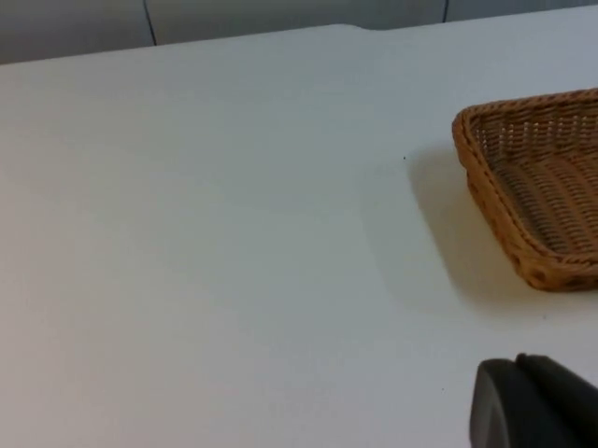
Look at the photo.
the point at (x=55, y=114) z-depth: 67 centimeters
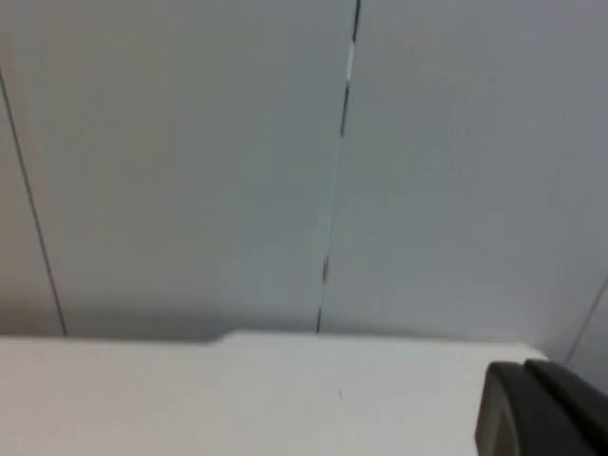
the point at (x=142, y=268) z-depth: 85 centimeters
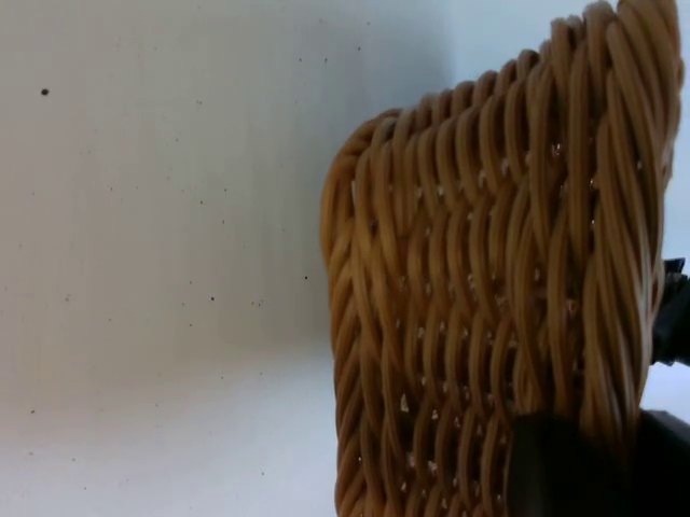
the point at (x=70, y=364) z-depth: 24 centimeters
